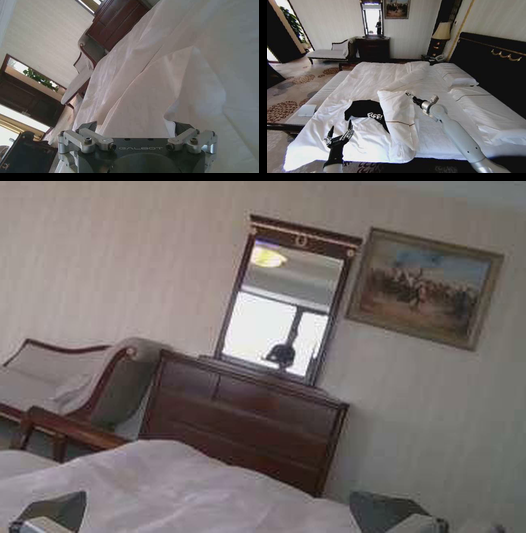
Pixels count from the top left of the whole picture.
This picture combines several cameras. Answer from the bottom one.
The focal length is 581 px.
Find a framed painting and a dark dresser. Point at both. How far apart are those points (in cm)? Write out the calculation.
Framed painting: pixel (424, 289), depth: about 354.3 cm
Dark dresser: pixel (243, 427), depth: about 335.2 cm
Offset across the image: about 139.9 cm
Depth offset = 354.3 - 335.2 = 19.1 cm
Total distance = sqrt(offset across the image^2 + depth offset^2) = sqrt(139.9^2 + 19.1^2) = 141.2 cm
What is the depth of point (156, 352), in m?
3.477
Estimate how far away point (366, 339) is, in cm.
363.5
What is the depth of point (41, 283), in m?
4.229
